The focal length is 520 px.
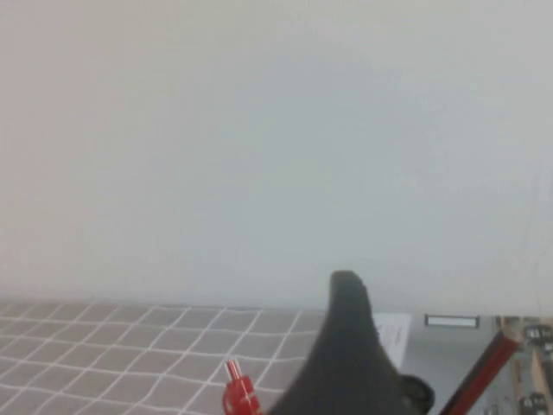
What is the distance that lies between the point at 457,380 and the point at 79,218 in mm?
466

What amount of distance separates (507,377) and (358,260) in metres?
0.18

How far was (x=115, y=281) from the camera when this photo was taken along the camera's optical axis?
652mm

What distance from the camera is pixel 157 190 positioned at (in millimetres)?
576

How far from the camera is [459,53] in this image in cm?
41.1

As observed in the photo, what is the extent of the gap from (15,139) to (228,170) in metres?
0.28

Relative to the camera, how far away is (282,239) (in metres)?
0.54

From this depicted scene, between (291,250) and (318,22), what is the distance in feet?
0.72

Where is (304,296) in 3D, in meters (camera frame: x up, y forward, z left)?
(-0.087, 0.548, -0.037)

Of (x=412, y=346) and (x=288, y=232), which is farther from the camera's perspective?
(x=288, y=232)

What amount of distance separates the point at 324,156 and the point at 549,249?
0.673 ft

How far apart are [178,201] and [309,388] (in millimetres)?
508

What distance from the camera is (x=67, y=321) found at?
63.3 cm

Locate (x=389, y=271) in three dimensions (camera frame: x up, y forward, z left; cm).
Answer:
(-5.6, 50.0, -11.5)

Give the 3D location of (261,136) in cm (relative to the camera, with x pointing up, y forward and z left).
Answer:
(7.5, 50.2, 0.8)

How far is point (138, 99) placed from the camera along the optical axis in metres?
0.54

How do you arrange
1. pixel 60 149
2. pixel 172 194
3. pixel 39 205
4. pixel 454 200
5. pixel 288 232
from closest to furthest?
1. pixel 454 200
2. pixel 288 232
3. pixel 172 194
4. pixel 60 149
5. pixel 39 205

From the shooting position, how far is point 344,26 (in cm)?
43.7

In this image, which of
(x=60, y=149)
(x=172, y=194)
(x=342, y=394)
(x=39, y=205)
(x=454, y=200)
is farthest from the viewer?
(x=39, y=205)

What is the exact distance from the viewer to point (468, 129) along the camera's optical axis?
1.404 feet

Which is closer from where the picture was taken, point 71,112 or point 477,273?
point 477,273

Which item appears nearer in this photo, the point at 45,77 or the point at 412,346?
the point at 412,346

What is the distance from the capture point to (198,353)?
50.7cm
